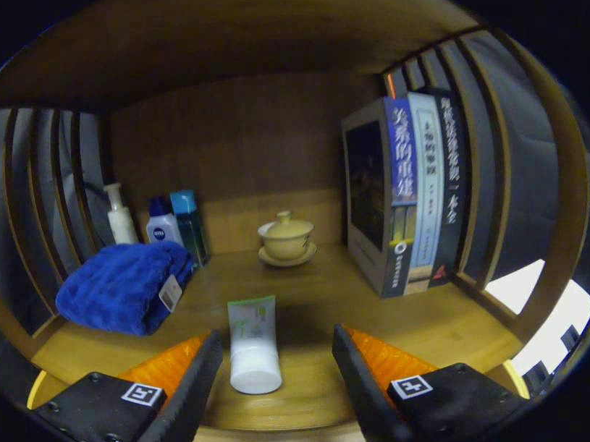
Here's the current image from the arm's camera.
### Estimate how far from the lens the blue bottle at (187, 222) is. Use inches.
19.1

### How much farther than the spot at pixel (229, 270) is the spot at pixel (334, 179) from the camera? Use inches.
3.4

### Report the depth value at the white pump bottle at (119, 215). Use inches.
18.8

